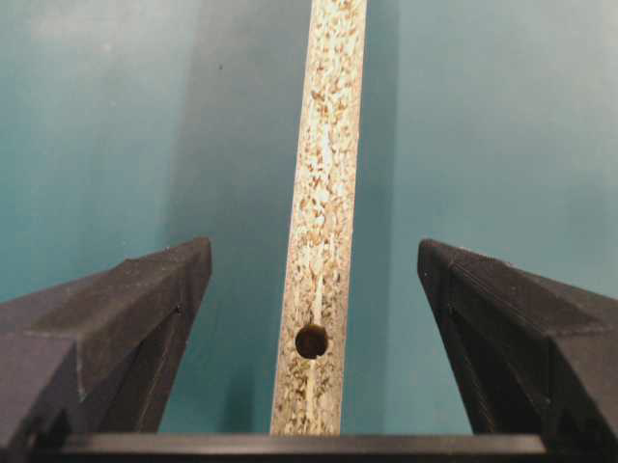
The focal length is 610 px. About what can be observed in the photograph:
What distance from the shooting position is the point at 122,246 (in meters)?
0.193

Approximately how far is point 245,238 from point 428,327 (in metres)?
0.063

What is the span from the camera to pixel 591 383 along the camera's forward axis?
7.6 cm

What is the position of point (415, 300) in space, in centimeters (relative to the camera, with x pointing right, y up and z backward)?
(3.7, -2.3, -19.2)

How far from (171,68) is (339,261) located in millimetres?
108

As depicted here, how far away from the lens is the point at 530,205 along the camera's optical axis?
204 mm

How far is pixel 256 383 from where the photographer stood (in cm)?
18.2

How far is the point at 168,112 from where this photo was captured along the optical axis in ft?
0.686

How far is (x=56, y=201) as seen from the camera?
0.197 metres

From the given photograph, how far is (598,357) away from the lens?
0.080m

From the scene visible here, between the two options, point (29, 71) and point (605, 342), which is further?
point (29, 71)

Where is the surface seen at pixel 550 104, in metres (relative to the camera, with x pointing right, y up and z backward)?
(0.089, 0.044, -0.217)

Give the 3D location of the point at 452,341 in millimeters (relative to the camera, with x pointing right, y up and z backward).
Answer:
(35, -26, -139)

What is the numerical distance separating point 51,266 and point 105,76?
69 mm

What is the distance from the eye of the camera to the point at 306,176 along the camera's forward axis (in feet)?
0.502

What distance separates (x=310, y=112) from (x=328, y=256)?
1.53 inches

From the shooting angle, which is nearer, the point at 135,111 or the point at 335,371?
the point at 335,371

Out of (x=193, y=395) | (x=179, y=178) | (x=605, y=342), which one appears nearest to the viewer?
(x=605, y=342)

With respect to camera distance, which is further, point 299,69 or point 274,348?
point 299,69

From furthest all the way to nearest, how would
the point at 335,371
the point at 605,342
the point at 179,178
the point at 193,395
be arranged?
the point at 179,178
the point at 193,395
the point at 335,371
the point at 605,342

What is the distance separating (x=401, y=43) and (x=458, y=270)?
0.121 m

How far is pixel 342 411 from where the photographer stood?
182 mm

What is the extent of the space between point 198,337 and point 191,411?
22 mm
